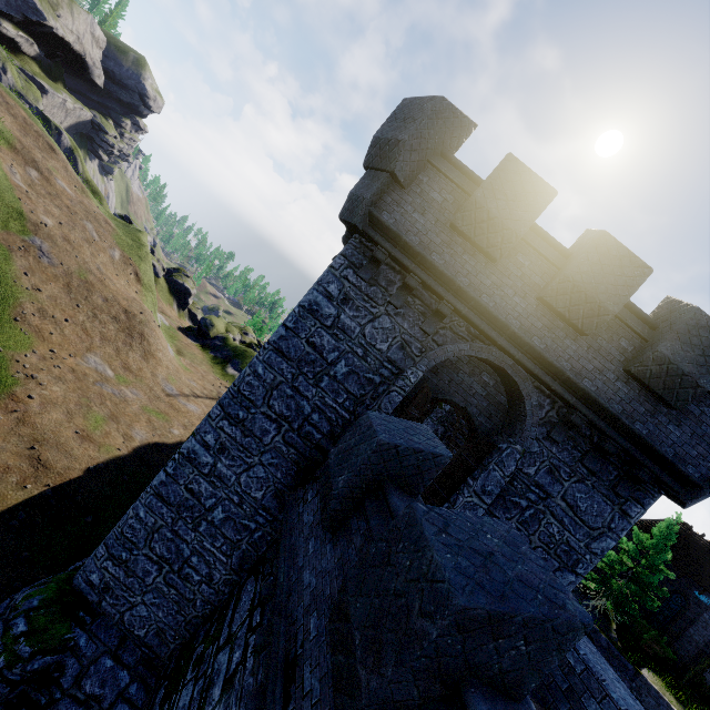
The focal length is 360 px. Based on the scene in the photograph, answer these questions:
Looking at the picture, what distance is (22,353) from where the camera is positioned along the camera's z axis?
60.4 ft

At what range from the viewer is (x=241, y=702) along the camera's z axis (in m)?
5.85

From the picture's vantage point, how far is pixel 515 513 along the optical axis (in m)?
8.71

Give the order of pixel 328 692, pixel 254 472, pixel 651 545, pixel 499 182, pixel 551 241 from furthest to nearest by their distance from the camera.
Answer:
pixel 651 545 → pixel 254 472 → pixel 551 241 → pixel 499 182 → pixel 328 692

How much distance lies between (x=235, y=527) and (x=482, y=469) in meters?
6.51

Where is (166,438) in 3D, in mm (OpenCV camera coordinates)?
(-11024, 4910, 20812)

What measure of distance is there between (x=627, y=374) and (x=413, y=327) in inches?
192

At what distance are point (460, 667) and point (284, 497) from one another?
22.2ft

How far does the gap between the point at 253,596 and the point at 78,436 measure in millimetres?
13599

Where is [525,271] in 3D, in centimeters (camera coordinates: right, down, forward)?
(386, -190, 804)

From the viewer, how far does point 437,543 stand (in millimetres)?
3455

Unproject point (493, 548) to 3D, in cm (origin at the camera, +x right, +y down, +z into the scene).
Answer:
(142, 199, 365)

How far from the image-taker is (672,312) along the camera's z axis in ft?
25.9

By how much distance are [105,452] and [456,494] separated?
16311mm

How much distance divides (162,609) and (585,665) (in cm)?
965

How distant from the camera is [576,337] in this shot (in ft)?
26.3

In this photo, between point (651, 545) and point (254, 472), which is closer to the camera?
point (254, 472)

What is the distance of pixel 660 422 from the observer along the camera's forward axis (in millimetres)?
7977

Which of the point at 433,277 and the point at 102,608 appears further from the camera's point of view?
the point at 102,608

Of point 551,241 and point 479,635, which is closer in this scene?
point 479,635

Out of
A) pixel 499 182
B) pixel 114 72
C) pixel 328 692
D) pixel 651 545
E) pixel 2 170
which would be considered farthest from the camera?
pixel 114 72

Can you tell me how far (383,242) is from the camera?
827 centimetres

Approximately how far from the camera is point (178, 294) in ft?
193
